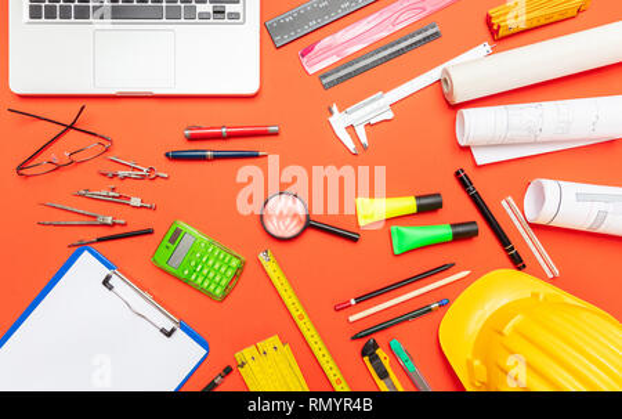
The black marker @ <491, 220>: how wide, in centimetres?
Maybe 1.2 centimetres.

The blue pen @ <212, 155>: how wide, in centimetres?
Maybe 1.3 centimetres.

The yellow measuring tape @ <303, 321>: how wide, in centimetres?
Maybe 1.8 centimetres.

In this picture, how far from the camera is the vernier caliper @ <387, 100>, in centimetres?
Estimated at 77.0 centimetres.

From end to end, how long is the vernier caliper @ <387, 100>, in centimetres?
23.2 centimetres.

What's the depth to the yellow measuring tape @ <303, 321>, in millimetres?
Roughly 764 millimetres from the viewpoint.

